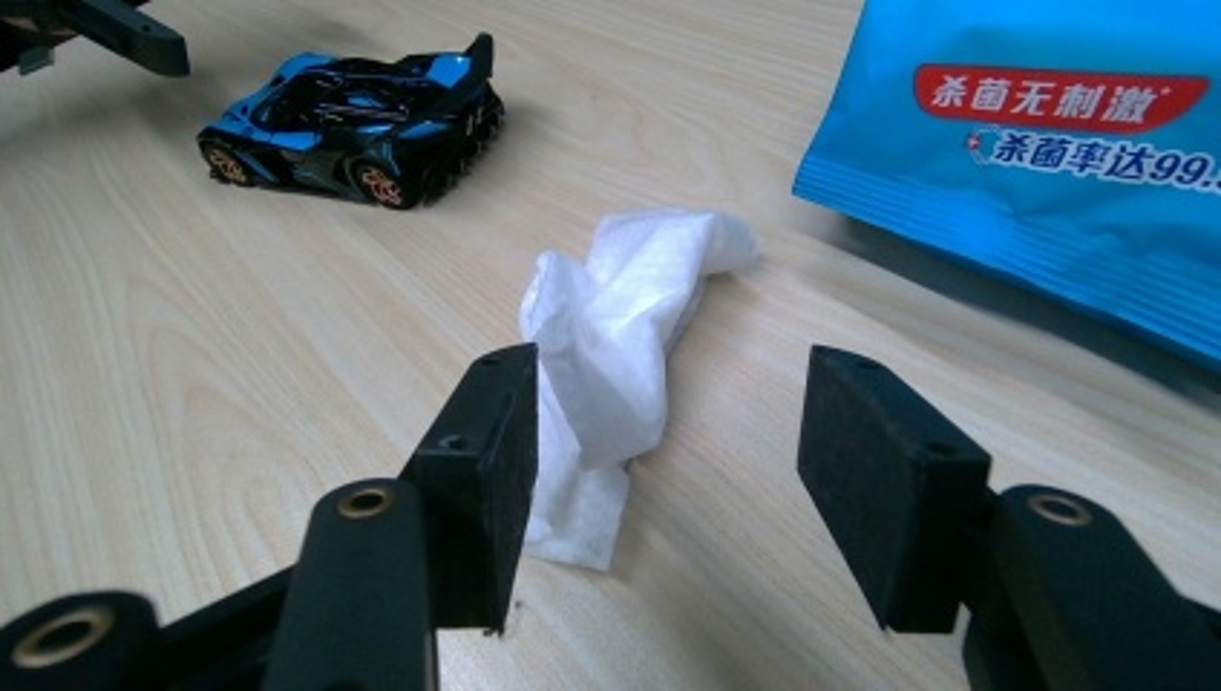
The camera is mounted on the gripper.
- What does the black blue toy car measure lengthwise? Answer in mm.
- 128 mm
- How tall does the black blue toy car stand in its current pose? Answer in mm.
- 31 mm
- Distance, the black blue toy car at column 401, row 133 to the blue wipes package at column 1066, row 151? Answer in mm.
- 189 mm
